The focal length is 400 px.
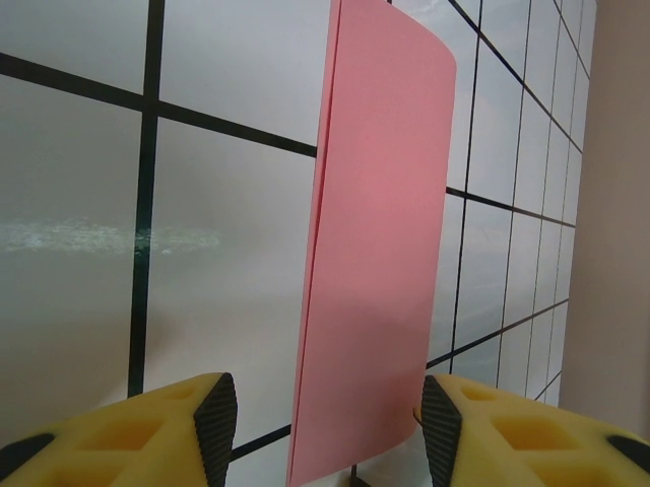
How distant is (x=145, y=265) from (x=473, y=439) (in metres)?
0.082

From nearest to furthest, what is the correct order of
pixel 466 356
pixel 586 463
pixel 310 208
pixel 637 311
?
pixel 586 463 < pixel 310 208 < pixel 466 356 < pixel 637 311

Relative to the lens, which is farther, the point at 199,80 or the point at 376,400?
the point at 376,400

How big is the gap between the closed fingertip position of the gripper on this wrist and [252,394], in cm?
4.6

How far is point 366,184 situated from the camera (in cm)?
16.6

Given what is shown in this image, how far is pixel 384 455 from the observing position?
0.198m

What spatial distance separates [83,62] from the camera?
86 mm

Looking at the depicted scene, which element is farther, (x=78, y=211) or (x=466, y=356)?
(x=466, y=356)

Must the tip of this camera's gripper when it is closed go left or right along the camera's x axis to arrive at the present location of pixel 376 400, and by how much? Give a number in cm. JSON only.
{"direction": "right", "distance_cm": 2.3}

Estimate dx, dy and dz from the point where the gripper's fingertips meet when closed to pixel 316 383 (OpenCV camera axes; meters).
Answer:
(-0.004, 0.018, 0.060)

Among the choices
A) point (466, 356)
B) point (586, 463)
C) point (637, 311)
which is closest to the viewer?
point (586, 463)

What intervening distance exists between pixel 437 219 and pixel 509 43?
0.167 m

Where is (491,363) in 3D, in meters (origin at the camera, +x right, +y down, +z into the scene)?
(0.132, 0.093, 0.314)

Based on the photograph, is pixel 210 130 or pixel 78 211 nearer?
pixel 78 211

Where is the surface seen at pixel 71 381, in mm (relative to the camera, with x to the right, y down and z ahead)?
(-56, 31, 89)

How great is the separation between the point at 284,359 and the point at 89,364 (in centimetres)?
6.4

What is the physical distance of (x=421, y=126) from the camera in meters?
0.195

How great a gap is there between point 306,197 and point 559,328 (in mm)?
505

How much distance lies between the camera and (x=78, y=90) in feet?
0.281

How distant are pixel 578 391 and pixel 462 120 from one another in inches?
20.63

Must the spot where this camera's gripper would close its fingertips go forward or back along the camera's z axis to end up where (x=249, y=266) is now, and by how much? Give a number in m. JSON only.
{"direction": "forward", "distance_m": 0.031}

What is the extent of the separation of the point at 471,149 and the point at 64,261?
0.230 meters

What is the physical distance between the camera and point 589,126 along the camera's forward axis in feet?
1.872

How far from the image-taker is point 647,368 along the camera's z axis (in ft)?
1.736

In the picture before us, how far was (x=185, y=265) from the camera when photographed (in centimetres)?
10.8

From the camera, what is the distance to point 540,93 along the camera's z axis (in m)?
0.360

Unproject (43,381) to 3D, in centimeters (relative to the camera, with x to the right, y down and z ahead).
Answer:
(-6.0, 2.9, 8.5)
